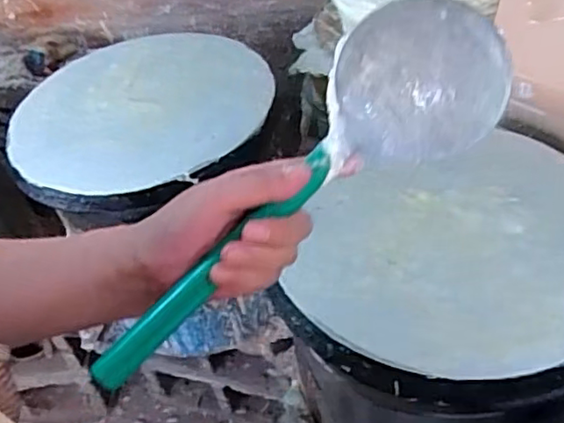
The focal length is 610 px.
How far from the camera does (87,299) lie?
14.93 inches

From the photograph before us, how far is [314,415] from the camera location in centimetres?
74.9

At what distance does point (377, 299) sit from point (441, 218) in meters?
0.125

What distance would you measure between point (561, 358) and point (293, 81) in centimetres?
115.4

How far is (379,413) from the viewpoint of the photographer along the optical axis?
610 mm

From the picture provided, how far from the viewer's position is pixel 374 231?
63.4cm

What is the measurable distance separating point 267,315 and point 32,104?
50.0cm

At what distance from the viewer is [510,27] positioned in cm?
78.3

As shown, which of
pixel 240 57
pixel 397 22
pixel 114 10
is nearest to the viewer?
pixel 397 22

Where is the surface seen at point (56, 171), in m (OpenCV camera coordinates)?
(-0.288, -0.052, 0.790)

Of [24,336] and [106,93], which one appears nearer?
[24,336]

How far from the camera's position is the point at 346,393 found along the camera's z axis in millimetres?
620

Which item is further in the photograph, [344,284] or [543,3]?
[543,3]

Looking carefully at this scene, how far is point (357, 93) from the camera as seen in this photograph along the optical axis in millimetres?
382

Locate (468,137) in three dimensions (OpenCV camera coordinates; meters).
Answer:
(0.123, -0.049, 0.395)

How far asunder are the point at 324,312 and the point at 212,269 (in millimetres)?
246

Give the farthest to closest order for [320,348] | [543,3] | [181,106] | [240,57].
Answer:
[240,57], [181,106], [543,3], [320,348]

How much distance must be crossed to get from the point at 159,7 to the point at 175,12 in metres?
0.040

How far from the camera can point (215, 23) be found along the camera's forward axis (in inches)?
57.57

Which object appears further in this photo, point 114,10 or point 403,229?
point 114,10

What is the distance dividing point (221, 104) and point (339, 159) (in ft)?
1.675

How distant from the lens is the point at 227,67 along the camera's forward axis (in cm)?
94.4

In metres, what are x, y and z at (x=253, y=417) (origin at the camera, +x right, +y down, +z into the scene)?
(-0.062, 0.458, 1.384)
